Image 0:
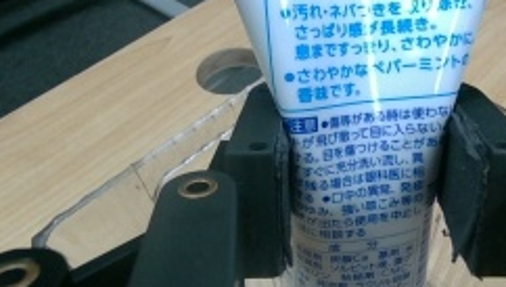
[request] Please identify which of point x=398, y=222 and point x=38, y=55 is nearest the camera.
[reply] point x=398, y=222
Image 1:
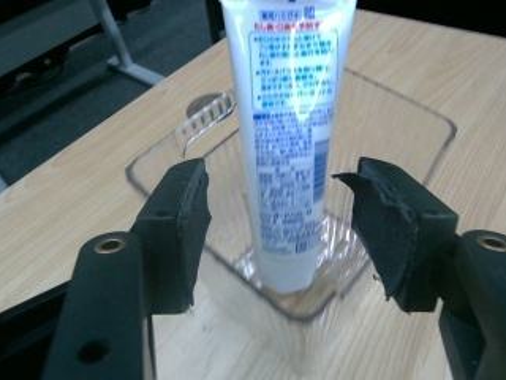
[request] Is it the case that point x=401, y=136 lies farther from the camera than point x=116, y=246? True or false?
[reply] true
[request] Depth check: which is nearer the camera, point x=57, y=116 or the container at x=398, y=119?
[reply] the container at x=398, y=119
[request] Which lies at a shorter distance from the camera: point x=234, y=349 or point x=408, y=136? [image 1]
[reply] point x=408, y=136
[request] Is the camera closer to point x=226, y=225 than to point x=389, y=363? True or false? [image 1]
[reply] false
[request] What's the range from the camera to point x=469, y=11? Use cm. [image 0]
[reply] 7.8 cm
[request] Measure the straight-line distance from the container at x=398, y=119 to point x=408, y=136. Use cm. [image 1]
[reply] 1.0 cm
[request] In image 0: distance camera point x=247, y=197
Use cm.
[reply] 8.2 cm
